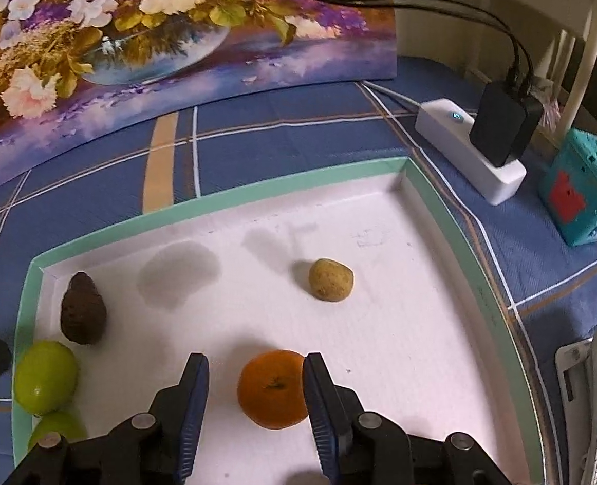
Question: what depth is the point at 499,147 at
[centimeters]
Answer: Approximately 21.1 centimeters

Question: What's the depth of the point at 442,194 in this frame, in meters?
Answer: Approximately 0.235 meters

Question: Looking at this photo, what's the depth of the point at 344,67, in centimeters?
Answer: Approximately 33.1 centimeters

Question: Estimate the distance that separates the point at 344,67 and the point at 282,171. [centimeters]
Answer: Approximately 18.8 centimeters

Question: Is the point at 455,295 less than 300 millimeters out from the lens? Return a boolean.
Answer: True

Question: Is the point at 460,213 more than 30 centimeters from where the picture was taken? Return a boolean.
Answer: False

